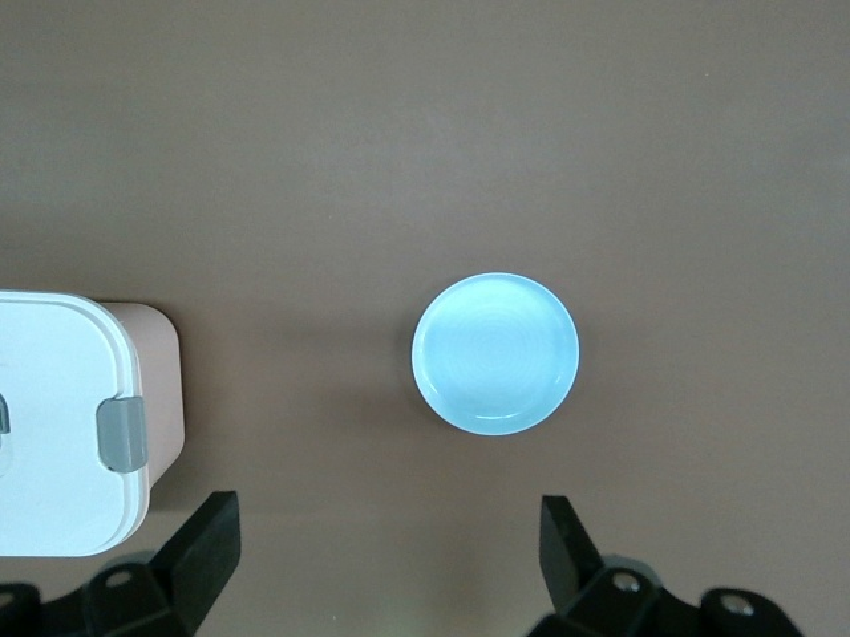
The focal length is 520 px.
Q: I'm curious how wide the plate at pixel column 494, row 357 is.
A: 7.2 inches
